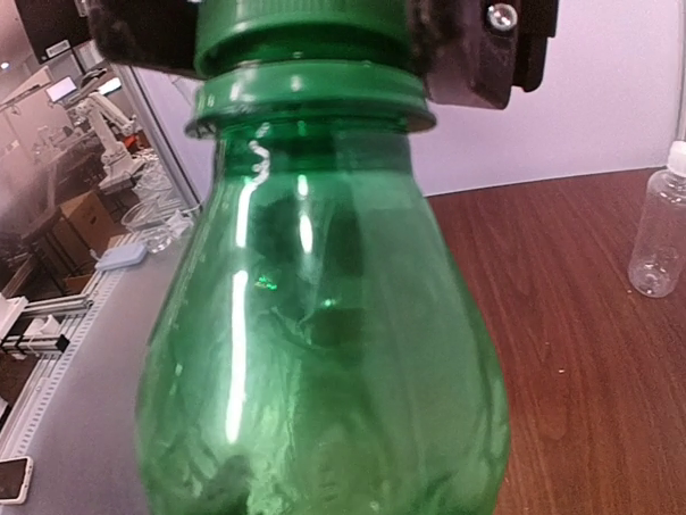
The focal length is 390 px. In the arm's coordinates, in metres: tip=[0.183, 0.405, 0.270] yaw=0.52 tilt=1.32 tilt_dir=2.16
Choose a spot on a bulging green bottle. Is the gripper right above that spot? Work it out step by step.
Bulging green bottle: pixel (324, 398)
Spot straight below the gripper: (334, 477)
Error right in the image ≈ 0.014 m (measured parallel to the ground, though from here the point appears left of the landing spot)
Error up in the image ≈ -0.010 m (measured parallel to the ground, though from here the point appears above the landing spot)
Image right, in the arm's axes = (cos(yaw), sin(yaw)) = (cos(0.52), sin(0.52)) = (0.868, 0.497)
Image up, in the arm's axes = (-sin(yaw), cos(yaw)) = (-0.497, 0.868)
Move = error right · image right + error up · image up = 0.014 · (0.868, 0.497) + (-0.010) · (-0.497, 0.868) = (0.017, -0.002) m
Goal = tip + move = (0.183, 0.405) + (0.017, -0.002) = (0.200, 0.403) m
Length of the move = √(0.017² + (-0.002)²) = 0.017 m
Lined up (within 0.02 m)? 0.017 < 0.02, so yes
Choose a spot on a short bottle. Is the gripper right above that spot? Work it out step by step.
Short bottle: pixel (659, 252)
Spot straight below the gripper: (334, 477)
Error right in the image ≈ 0.327 m
Error up in the image ≈ 0.219 m
Image right, in the arm's axes = (cos(yaw), sin(yaw)) = (cos(0.52), sin(0.52)) = (0.868, 0.497)
Image up, in the arm's axes = (-sin(yaw), cos(yaw)) = (-0.497, 0.868)
Move = error right · image right + error up · image up = 0.327 · (0.868, 0.497) + 0.219 · (-0.497, 0.868) = (0.175, 0.353) m
Goal = tip + move = (0.183, 0.405) + (0.175, 0.353) = (0.358, 0.758) m
Length of the move = √(0.175² + 0.353²) = 0.394 m
Lined up (within 0.02 m)? 0.394 ≥ 0.02, so no
